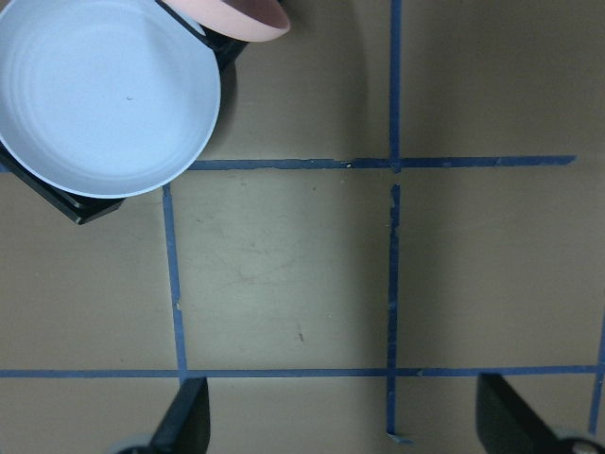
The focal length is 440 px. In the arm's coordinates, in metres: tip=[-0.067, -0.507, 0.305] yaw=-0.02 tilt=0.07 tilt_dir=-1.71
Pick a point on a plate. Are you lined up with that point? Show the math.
Plate: pixel (110, 89)
Going straight down, the gripper lands at: (320, 230)
Error right in the picture ≈ -0.195 m
Error up in the picture ≈ 0.145 m
Picture right, in the arm's axes = (cos(yaw), sin(yaw)) = (cos(-0.02), sin(-0.02)) = (1.000, -0.020)
Picture up, in the arm's axes = (-sin(yaw), cos(yaw)) = (0.020, 1.000)
Move = error right · picture right + error up · picture up = -0.195 · (1.000, -0.020) + 0.145 · (0.020, 1.000) = (-0.192, 0.149) m
Target = tip + move = (-0.067, -0.507) + (-0.192, 0.149) = (-0.259, -0.358) m
Distance to move = √((-0.192)² + 0.149²) = 0.243 m
Lined up (within 0.02 m)? 0.243 ≥ 0.02, so no
